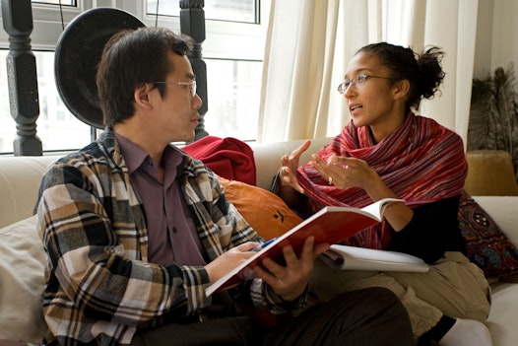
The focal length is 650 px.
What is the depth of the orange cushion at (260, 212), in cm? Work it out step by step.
Edge pixels: (219, 176), (280, 235)
Real size ≈ 24.0 cm
Size in pixels = sqrt((280 - 219)^2 + (235 - 176)^2) = 85 px
Depth = focal length * real size / size in pixels = 650 * 24.0 / 85 = 183.5 cm
